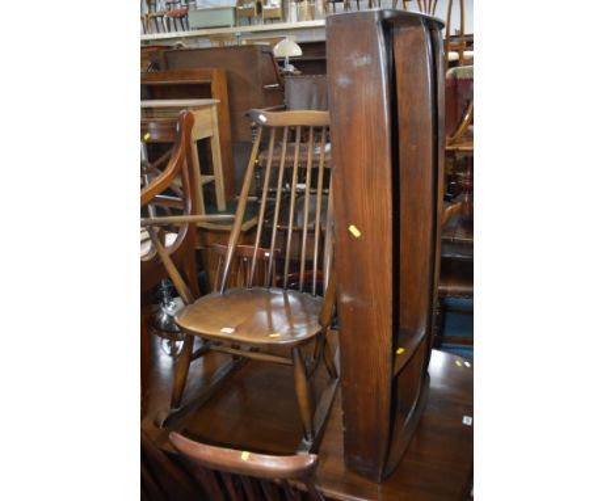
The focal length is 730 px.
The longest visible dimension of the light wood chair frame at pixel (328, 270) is 0.79 metres.
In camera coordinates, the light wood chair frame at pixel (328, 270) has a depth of 1.65 metres.
